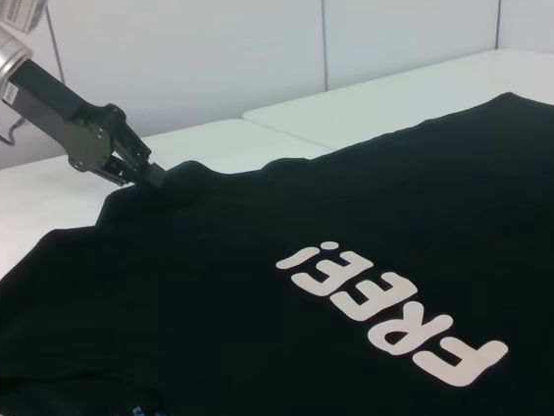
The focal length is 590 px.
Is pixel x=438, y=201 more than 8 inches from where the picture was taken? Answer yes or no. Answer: yes
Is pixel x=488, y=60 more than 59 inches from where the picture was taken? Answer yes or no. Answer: no
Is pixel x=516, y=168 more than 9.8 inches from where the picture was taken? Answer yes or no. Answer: yes
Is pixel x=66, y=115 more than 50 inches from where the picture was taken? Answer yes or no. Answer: no
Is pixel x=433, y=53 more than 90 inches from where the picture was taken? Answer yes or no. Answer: no
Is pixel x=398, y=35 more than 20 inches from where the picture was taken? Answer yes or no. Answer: yes
